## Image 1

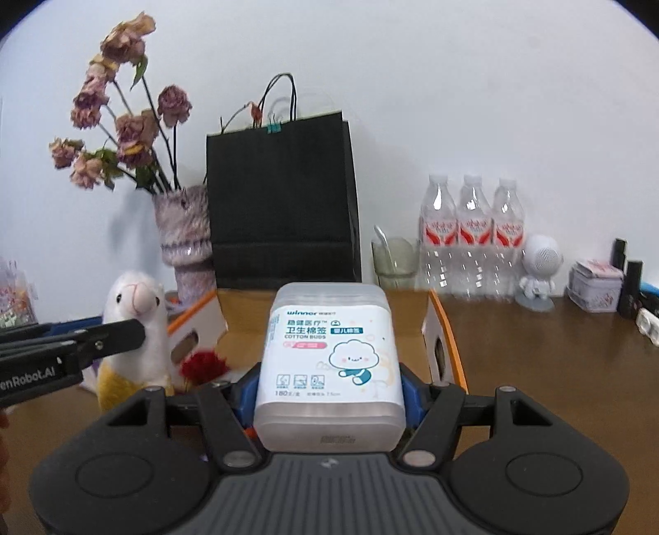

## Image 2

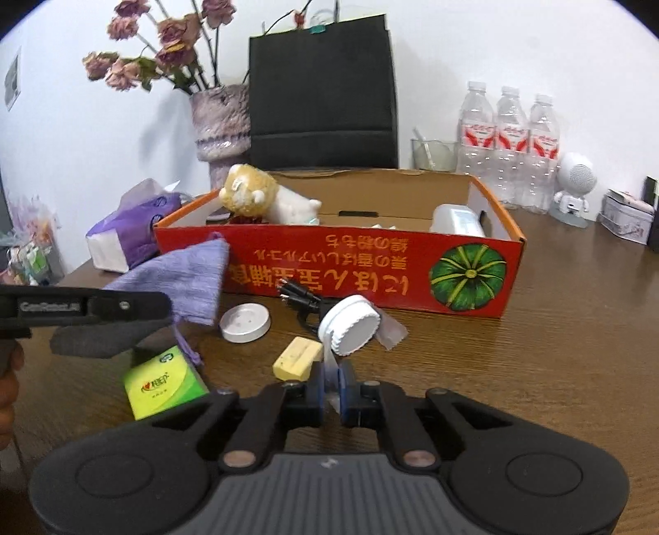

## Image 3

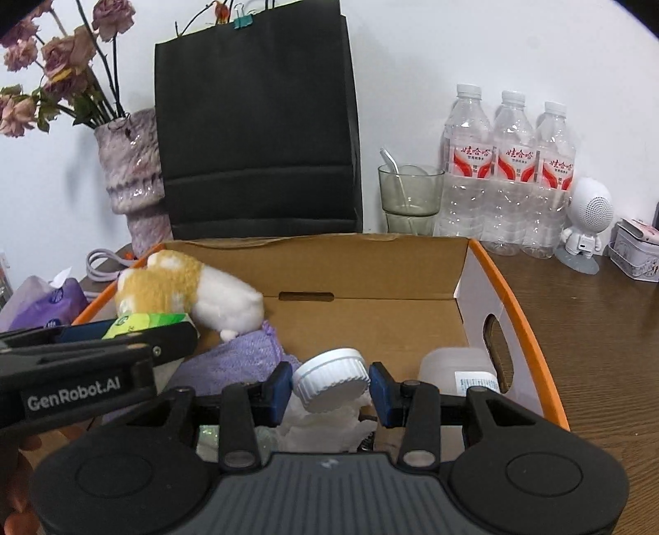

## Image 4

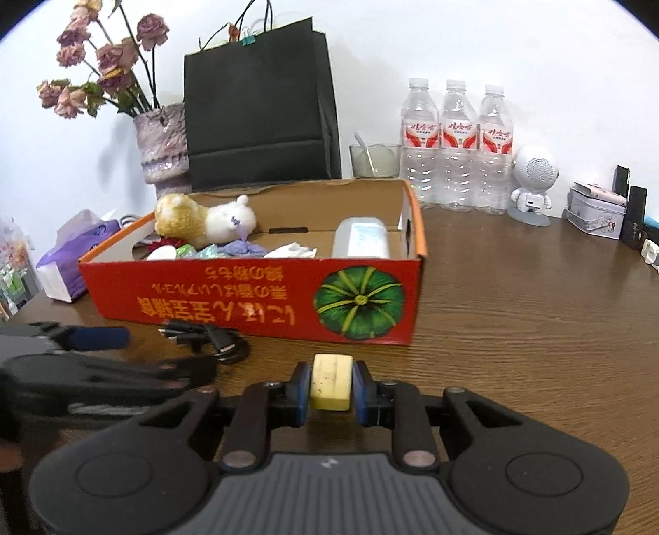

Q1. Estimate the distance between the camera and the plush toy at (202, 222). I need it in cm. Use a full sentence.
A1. The estimated depth of the plush toy at (202, 222) from the camera is 35.9 centimeters.

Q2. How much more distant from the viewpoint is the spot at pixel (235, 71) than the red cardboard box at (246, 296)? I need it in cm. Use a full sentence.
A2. The camera's distance to the spot at pixel (235, 71) is greater than its distance to the red cardboard box at (246, 296) by 16.3 centimeters.

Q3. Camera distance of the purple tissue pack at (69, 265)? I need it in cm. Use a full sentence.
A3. The distance from the camera to the purple tissue pack at (69, 265) comes out to 29.8 centimeters.

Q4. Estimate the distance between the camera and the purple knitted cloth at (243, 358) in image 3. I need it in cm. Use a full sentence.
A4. By my estimate, the purple knitted cloth at (243, 358) in image 3 is 21.6 centimeters from the camera.

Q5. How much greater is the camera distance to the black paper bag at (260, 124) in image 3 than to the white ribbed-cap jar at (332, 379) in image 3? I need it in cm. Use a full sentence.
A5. The depth offset of the black paper bag at (260, 124) in image 3 relative to the white ribbed-cap jar at (332, 379) in image 3 is 17.2 centimeters.

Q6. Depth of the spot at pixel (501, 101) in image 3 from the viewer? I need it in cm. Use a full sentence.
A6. The z-distance from the camera to the spot at pixel (501, 101) in image 3 is 30.1 centimeters.

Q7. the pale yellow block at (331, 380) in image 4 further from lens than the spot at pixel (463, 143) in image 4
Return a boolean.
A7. false

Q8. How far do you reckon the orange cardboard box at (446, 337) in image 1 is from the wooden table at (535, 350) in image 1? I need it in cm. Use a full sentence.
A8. The orange cardboard box at (446, 337) in image 1 and the wooden table at (535, 350) in image 1 are 18.6 centimeters apart.

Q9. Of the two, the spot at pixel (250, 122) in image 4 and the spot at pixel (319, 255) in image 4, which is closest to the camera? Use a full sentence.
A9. Between the spot at pixel (319, 255) in image 4 and the spot at pixel (250, 122) in image 4, the nearer to the camera turns out to be the spot at pixel (319, 255) in image 4.

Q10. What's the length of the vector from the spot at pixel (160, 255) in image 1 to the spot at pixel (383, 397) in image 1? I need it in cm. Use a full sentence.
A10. The distance of the spot at pixel (160, 255) in image 1 from the spot at pixel (383, 397) in image 1 is about 76.0 centimeters.

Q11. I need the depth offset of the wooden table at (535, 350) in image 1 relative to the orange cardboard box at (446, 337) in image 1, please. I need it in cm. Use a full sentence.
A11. How much farther the wooden table at (535, 350) in image 1 is than the orange cardboard box at (446, 337) in image 1 from the camera: 6.3 centimeters.

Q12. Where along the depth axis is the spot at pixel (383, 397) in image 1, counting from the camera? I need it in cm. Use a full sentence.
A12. Relative to the camera, the spot at pixel (383, 397) in image 1 sits at a depth of 10.0 centimeters.

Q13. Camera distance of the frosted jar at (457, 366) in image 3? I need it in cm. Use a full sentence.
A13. Along the camera's viewing axis, the frosted jar at (457, 366) in image 3 is 14.3 centimeters out.

